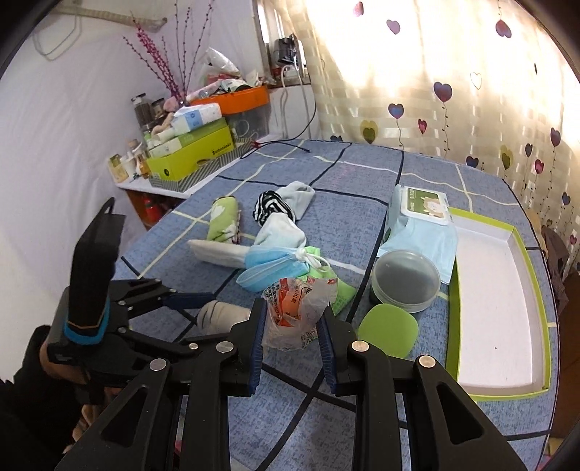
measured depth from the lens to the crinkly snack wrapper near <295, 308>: 0.112 m
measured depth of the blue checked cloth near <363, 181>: 0.430 m
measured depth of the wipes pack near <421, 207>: 0.238 m
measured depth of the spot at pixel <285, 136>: 0.832 m
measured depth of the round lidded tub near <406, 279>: 0.187 m
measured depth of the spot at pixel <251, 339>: 0.084 m
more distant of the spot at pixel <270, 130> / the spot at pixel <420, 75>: the spot at pixel <270, 130>
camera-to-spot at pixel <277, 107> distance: 0.761 m
